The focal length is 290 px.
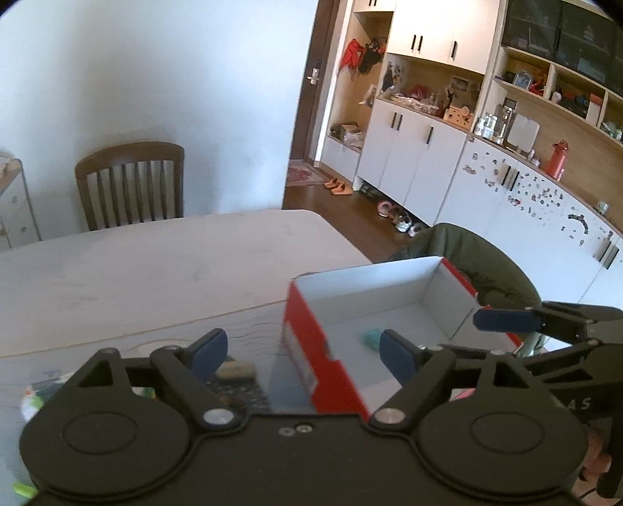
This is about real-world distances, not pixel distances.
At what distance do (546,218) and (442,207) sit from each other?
0.807m

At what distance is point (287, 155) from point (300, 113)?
1.832 meters

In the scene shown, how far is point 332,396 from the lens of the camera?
0.286 metres

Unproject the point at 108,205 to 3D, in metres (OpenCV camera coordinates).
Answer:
(-0.805, -0.245, 0.962)

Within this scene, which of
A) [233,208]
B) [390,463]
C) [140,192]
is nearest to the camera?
[390,463]

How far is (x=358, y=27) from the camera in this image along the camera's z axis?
2205 millimetres

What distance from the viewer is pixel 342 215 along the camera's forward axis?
238.0cm

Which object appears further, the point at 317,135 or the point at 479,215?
the point at 317,135

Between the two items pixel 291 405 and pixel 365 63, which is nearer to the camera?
pixel 291 405

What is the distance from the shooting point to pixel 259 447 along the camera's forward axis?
5.1cm

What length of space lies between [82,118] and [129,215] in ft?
1.554

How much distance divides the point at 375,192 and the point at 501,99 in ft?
4.865

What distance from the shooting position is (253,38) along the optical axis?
909 mm

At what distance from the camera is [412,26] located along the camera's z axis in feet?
5.323

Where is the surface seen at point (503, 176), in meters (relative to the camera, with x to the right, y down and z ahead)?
(1.245, -0.568, 1.471)

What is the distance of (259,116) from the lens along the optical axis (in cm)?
116.9

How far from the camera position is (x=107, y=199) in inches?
37.40

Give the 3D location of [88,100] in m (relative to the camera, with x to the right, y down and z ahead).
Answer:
(-0.831, -0.632, 0.733)

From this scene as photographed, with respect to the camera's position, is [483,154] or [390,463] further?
[483,154]

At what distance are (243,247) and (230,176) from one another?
2.842 ft

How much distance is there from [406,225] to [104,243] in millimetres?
2181

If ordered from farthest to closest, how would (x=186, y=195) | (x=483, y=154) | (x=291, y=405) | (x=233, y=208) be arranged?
(x=483, y=154)
(x=233, y=208)
(x=186, y=195)
(x=291, y=405)

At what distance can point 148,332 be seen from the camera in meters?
0.363
